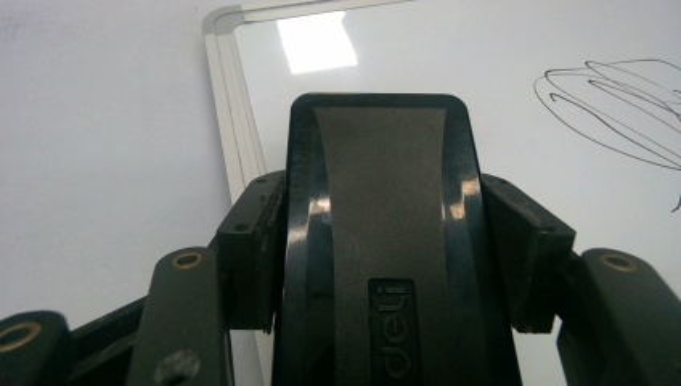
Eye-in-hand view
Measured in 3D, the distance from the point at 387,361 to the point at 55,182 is 175 mm.
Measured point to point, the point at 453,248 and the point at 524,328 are 21 mm apart.
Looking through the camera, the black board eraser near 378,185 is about 85 mm away.
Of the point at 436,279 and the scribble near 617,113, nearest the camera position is the point at 436,279.
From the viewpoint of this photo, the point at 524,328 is 72 mm away.
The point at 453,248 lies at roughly 79 mm from the camera.
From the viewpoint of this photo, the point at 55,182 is 162 mm away.
